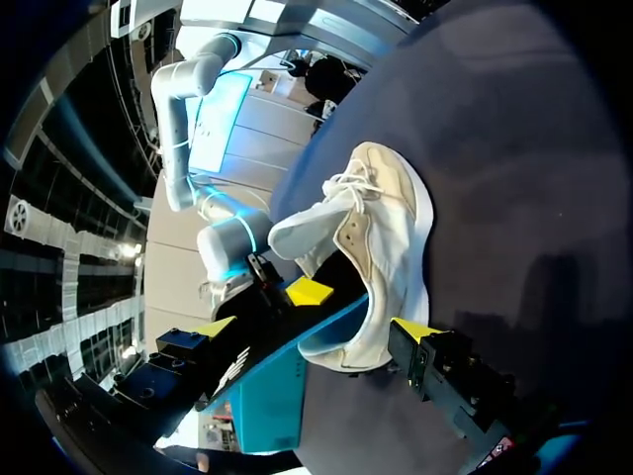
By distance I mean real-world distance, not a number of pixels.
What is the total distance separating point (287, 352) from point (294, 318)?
0.278 metres

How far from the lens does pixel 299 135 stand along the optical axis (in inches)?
101.75

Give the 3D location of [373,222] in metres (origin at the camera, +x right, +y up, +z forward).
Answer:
(0.053, 0.018, 0.183)

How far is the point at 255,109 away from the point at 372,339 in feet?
9.682

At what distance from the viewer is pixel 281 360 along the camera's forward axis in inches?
14.77

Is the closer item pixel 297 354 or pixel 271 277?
pixel 271 277

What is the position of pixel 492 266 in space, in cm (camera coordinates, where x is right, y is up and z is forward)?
(15.5, -2.1, 13.3)

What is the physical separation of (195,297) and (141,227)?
17.349 feet

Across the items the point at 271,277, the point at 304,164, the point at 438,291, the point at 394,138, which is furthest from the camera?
the point at 304,164

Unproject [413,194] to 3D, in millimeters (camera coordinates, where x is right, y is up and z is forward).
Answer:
(108, 52, 206)

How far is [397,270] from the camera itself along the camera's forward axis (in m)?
0.171

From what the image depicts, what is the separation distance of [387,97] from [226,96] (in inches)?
74.31

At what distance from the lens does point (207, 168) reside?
1.743m

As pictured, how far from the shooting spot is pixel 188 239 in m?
1.965

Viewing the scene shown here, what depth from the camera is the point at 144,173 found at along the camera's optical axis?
4.646 meters

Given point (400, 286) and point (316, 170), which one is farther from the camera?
point (316, 170)

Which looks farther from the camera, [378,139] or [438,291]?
[378,139]

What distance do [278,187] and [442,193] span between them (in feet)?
2.843

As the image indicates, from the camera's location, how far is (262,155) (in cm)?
234.5

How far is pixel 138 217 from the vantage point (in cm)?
495.0

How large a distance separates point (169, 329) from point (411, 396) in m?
2.648

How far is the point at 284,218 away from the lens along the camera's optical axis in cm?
75.8

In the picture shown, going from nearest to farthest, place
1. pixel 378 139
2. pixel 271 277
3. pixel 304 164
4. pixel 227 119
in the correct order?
1. pixel 271 277
2. pixel 378 139
3. pixel 304 164
4. pixel 227 119
